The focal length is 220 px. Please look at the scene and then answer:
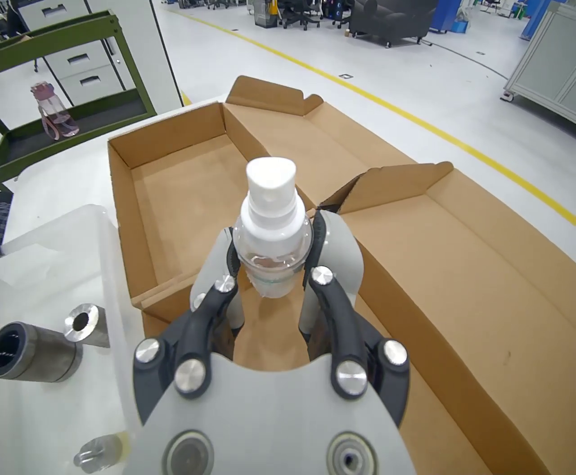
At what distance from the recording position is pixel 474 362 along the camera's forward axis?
157mm

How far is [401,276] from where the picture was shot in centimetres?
19.8

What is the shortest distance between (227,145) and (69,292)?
0.35 metres

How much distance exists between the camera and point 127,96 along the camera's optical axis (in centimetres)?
100.3

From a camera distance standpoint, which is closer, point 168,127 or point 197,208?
point 197,208

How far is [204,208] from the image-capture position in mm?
342

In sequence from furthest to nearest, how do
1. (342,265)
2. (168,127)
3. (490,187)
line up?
(490,187) > (168,127) > (342,265)

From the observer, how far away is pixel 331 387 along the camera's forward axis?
0.06 m

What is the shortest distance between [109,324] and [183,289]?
0.06 meters

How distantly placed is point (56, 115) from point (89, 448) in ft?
3.97

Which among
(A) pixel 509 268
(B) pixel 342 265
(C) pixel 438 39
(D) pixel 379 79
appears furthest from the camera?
(C) pixel 438 39

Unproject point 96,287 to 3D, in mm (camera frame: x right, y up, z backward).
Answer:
(-246, -77, -282)

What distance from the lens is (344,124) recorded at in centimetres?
46.2

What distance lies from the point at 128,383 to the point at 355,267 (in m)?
0.16

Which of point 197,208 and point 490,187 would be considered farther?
point 490,187

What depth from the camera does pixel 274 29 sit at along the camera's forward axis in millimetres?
3300

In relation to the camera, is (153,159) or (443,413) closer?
(443,413)

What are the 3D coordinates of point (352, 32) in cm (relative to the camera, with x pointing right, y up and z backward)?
(108.5, 292.7, -298.5)

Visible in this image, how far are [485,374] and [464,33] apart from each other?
5.98 m

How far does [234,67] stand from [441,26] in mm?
3497

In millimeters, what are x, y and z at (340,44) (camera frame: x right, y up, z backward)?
(847, 2563, -2812)

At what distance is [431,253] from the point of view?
234 mm

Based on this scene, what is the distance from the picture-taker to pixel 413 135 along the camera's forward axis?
4.814ft
